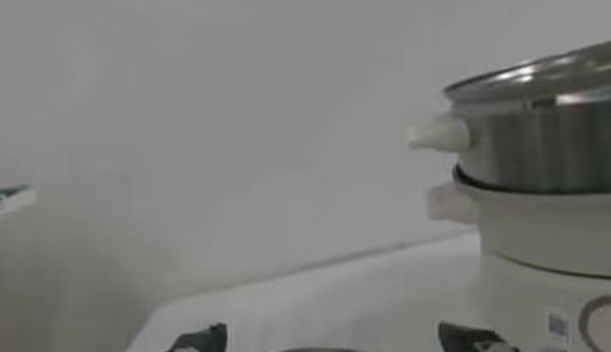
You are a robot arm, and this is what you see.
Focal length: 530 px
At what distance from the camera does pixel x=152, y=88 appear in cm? 74.0
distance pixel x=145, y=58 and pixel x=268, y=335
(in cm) 41.1
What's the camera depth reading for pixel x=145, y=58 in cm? 73.4
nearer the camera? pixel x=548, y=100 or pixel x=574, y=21 pixel x=548, y=100
